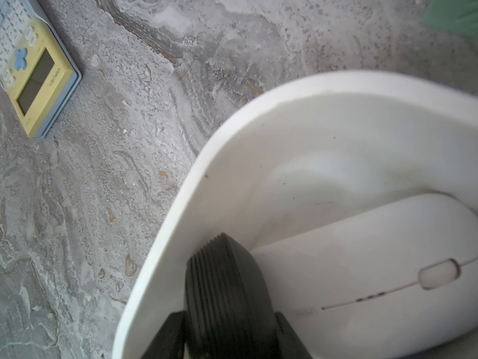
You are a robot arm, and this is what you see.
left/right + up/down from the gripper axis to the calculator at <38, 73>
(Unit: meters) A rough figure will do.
0.18m left; 0.09m up
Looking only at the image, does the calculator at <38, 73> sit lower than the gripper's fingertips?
No
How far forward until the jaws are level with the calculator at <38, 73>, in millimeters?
Around 168mm
